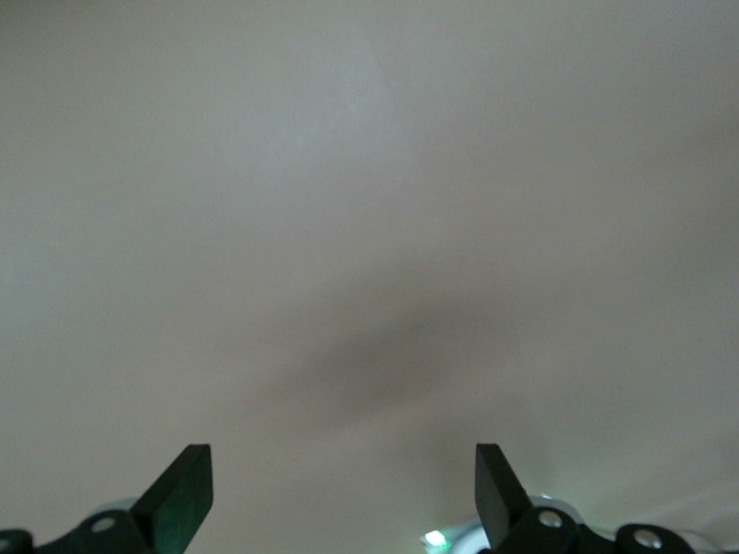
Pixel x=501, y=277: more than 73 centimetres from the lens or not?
no
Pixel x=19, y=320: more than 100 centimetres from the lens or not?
no
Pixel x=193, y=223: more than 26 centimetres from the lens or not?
yes
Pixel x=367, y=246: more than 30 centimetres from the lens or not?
yes
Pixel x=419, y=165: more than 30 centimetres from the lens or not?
yes
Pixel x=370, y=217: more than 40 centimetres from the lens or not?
yes
